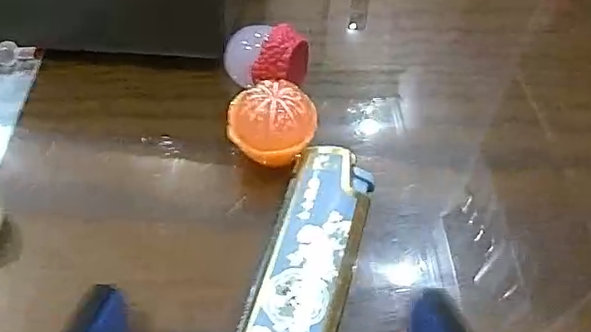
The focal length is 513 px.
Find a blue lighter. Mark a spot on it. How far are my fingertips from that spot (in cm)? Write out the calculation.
Where the fingertips would meet: pixel (270, 297), depth ~ 12.9 cm
Blue lighter: pixel (298, 290), depth ~ 11.9 cm
Ahead = object depth - fingertip depth = 11.9 - 12.9 = -1.0 cm
Right of the fingertips ~ 0.7 cm
Down from the fingertips ~ -0.5 cm
Total distance = sqrt(ahead**2 + right**2 + down**2) = sqrt((-1.0)**2 + 0.7**2 + (-0.5)**2) = 1.3 cm
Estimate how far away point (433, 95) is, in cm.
18.0
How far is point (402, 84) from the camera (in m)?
0.183
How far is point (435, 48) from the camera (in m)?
0.197
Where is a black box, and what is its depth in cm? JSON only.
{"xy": [11, 20], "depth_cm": 17.4}
